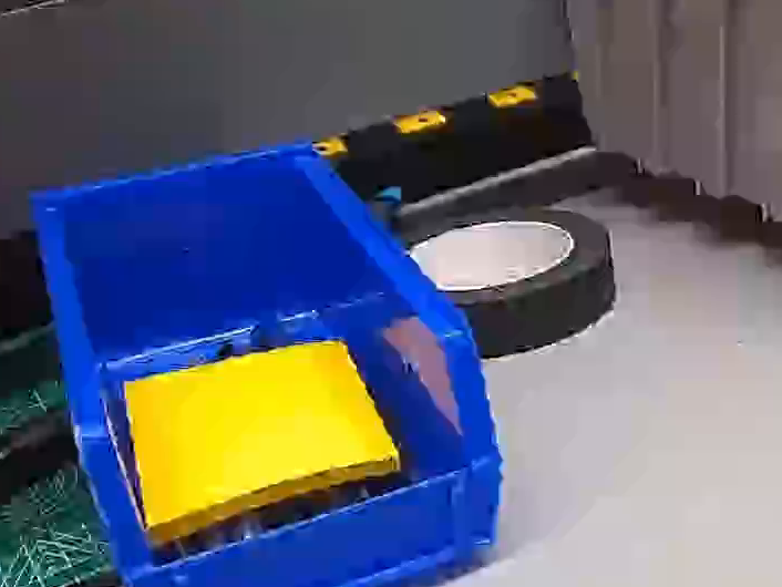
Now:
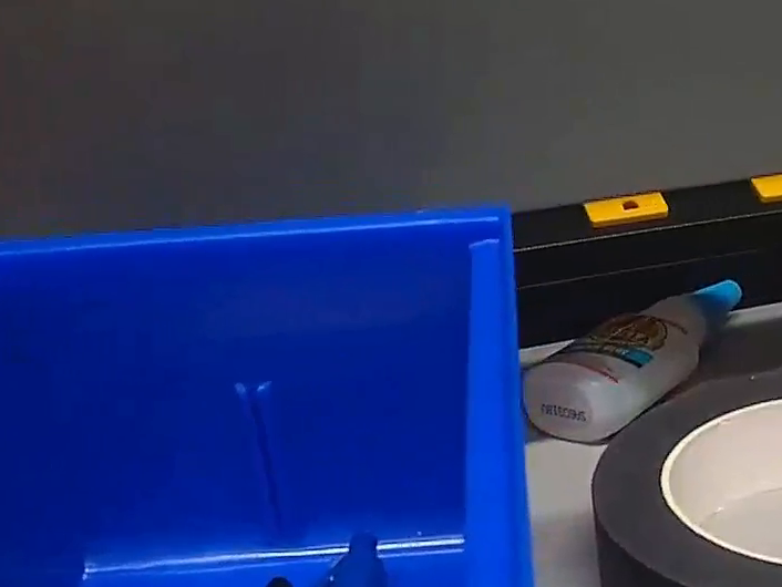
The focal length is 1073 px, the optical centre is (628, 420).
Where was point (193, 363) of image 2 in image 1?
[164, 241]
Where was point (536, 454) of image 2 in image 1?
hidden
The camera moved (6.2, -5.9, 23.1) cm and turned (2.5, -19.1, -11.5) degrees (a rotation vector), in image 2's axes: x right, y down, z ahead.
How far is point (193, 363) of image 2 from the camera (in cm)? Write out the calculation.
Match in image 1: (164, 241)
Lens distortion: too large to triangulate
Estimated depth ≈ 20.2 cm
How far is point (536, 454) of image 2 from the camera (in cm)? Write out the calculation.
Match in image 1: hidden, so can't triangulate
Estimated depth ≈ 30.7 cm
